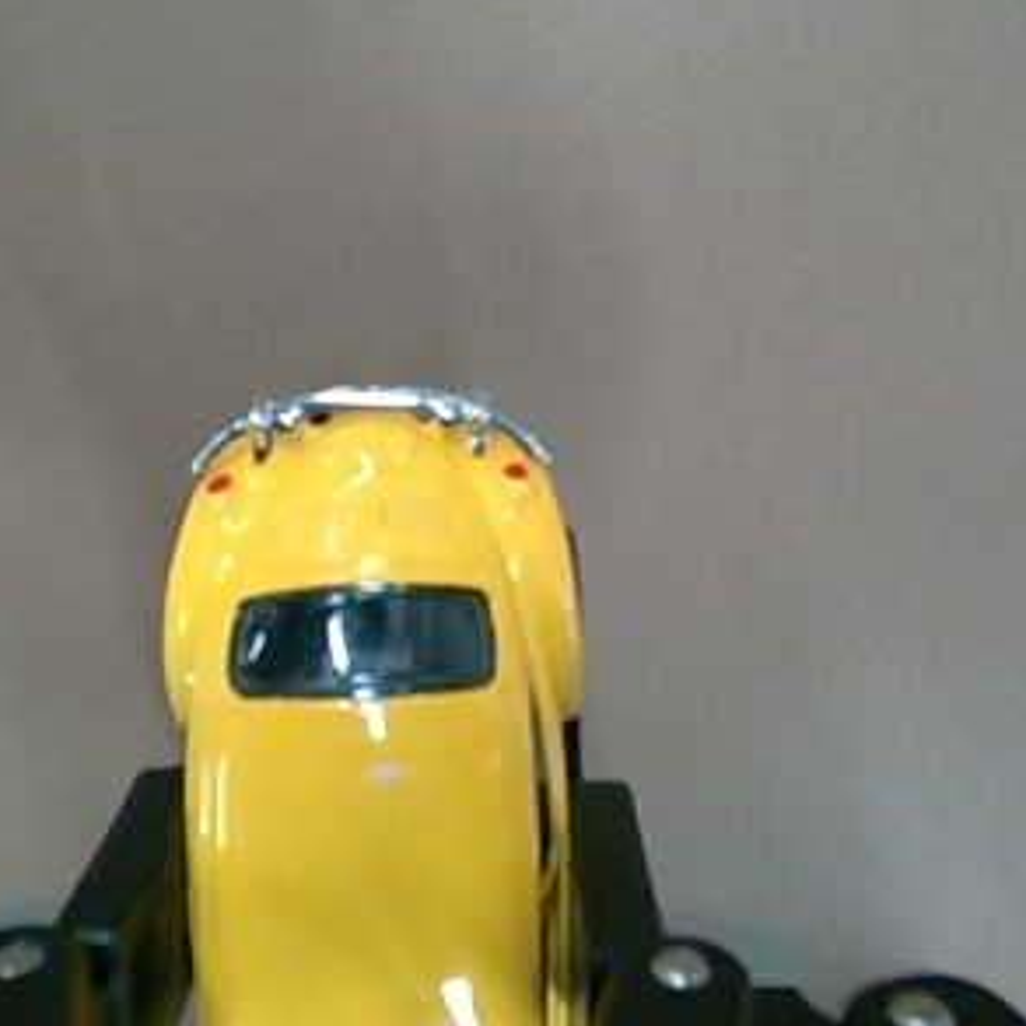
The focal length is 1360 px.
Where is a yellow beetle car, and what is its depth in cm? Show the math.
Pixel: (376, 600)
Opposite edges: (188, 793), (570, 789)
Size in the image = √((570 − 188)² + (793 − 789)²) = 382 px
Actual size ≈ 4.0 cm
Depth = focal length × actual size ÷ size in the image = 1360 × 4.0 ÷ 382 = 14.2 cm
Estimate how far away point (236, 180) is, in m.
0.212
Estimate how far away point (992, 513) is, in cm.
21.0
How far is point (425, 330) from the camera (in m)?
0.213
